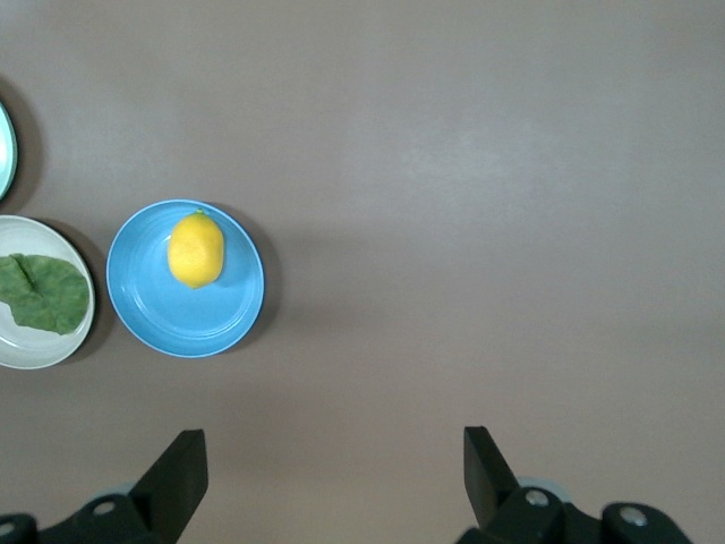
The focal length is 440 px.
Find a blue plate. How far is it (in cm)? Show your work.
Location: (185, 322)
Endpoints: (107, 278), (263, 278)
Apparent size = 263 − 107 = 156 px
Actual size ≈ 19.6 cm
Distance from the camera = focal length × actual size / apparent size = 440 × 19.6 / 156 = 55.3 cm
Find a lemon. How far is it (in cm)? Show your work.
Location: (195, 254)
Endpoints: (195, 212), (195, 288)
Apparent size = 288 − 212 = 76 px
Actual size ≈ 8.8 cm
Distance from the camera = focal length × actual size / apparent size = 440 × 8.8 / 76 = 50.9 cm
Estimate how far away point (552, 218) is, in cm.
52.4
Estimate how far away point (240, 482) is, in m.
0.60
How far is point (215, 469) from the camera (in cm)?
60.3
